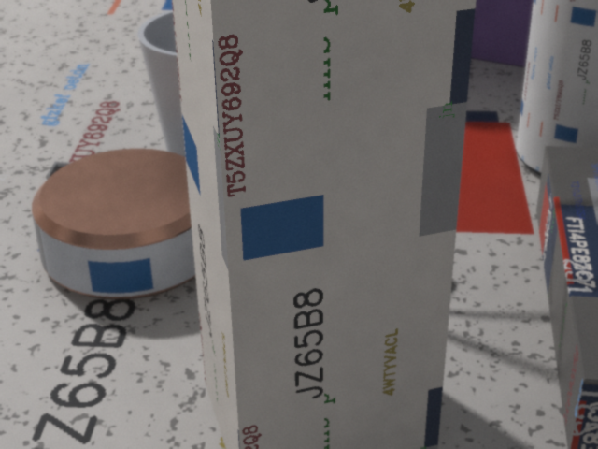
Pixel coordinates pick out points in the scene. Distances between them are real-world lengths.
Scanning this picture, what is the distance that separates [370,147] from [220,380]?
0.112 meters

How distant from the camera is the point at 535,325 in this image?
1.410ft

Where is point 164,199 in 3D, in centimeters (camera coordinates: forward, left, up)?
(45.3, 6.1, 1.1)

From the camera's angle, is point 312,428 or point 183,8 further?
point 312,428

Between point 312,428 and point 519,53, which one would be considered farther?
point 519,53

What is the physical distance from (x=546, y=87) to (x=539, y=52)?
18 mm

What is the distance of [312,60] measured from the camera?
0.873 feet

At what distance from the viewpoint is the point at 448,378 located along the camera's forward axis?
402 millimetres

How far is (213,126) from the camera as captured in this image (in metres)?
0.277

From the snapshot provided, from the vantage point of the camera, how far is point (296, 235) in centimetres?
29.5

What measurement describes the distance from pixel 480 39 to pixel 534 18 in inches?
5.95

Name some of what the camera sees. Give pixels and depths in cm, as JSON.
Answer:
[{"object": "can", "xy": [117, 224], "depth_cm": 43.6}]

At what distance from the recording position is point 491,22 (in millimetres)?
643

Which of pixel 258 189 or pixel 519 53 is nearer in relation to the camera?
pixel 258 189

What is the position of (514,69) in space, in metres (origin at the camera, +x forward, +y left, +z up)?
(0.648, -0.139, 0.100)

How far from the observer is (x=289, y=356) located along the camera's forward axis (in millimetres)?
319

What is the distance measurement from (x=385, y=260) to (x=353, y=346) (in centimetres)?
3.3

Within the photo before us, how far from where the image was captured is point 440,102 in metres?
0.285
